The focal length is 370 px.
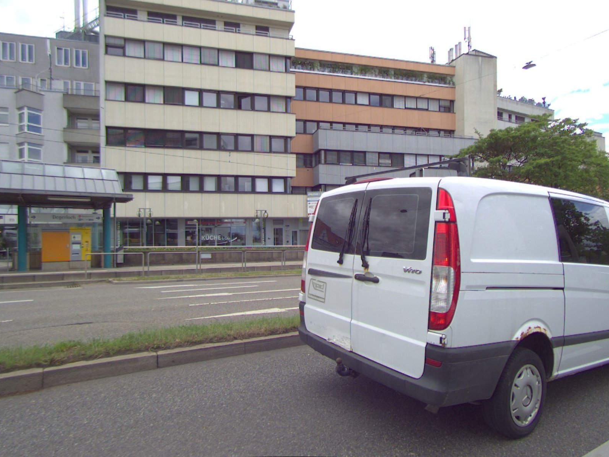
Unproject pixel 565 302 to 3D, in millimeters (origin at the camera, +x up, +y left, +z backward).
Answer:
(-582, -2114, -3089)

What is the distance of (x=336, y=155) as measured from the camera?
43201 millimetres

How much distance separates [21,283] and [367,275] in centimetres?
1348

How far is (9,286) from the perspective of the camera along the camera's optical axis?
38.2 feet

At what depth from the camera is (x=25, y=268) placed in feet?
54.1

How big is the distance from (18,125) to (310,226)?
38989mm

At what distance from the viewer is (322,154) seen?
141 ft

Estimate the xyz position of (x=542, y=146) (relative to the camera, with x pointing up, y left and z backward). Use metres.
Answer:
(6.61, -19.86, -31.74)

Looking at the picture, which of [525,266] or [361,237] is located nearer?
[525,266]

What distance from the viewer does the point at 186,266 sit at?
18.5 meters

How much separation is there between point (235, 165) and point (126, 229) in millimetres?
11678

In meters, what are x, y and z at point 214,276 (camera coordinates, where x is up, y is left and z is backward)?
(-1.80, 3.51, -14.55)

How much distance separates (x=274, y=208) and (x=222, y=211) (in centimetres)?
498

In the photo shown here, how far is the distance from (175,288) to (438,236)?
9.49m

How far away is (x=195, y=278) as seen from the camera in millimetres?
13847

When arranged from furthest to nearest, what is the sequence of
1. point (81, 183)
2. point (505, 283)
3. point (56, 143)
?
point (56, 143), point (81, 183), point (505, 283)

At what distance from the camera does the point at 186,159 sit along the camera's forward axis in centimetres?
3395

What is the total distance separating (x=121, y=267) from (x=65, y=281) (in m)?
4.47

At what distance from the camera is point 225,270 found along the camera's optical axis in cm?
1615

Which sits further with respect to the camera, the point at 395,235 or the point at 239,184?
the point at 239,184

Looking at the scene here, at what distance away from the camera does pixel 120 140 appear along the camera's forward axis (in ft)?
108

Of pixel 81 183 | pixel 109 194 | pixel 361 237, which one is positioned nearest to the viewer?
pixel 361 237

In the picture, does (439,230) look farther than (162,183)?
No
